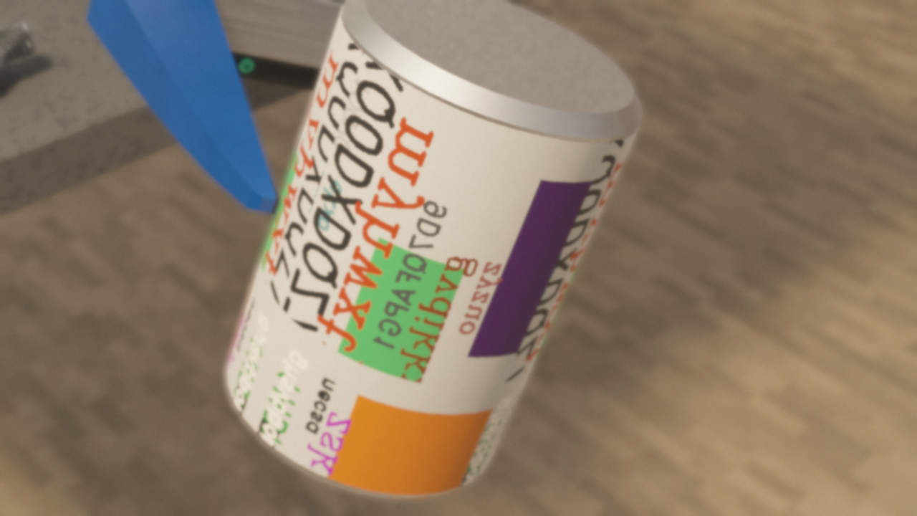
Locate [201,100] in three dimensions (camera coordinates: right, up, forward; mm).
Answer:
(-66, 40, 356)

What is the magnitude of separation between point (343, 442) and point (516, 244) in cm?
6.5

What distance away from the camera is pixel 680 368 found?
5.647 ft

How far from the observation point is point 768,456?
1.599 m

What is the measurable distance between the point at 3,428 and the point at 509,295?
143.8cm

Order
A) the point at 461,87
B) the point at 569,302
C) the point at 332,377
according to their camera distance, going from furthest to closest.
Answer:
the point at 569,302
the point at 332,377
the point at 461,87

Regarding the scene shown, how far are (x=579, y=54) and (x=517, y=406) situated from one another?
135.2 centimetres

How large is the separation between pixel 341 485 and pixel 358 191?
76 millimetres

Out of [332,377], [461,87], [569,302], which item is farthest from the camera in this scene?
[569,302]

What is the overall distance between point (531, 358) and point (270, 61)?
6.32 inches

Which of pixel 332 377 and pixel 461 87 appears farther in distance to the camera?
pixel 332 377

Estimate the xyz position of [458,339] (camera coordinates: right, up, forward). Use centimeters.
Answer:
(0.0, -1.9, 31.5)

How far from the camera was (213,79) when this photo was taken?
1.206 feet

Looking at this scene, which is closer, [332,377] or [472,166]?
[472,166]

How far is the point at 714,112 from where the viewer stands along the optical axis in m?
2.212

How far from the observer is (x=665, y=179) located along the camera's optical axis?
205.8 cm

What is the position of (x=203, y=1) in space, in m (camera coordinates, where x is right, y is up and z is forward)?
(-0.075, 0.075, 0.405)

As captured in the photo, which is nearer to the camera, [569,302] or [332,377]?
[332,377]

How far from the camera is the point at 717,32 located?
2430 mm

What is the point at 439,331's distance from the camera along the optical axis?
0.313 metres

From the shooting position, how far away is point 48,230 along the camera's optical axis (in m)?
1.948

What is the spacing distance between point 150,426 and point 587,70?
4.560 ft

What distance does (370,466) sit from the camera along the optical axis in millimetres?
331
